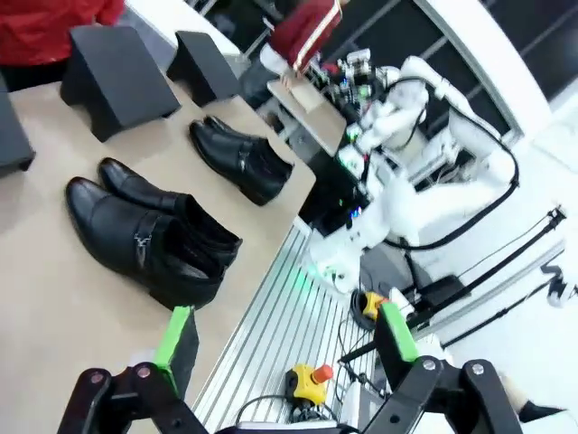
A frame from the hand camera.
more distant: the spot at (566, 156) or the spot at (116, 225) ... the spot at (566, 156)
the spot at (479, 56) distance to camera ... 331 cm
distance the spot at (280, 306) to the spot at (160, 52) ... 96 cm
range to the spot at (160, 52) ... 101 cm
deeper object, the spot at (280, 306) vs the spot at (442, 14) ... the spot at (442, 14)
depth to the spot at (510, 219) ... 297 cm
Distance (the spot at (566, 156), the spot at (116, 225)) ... 412 cm
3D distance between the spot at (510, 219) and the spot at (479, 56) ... 211 cm
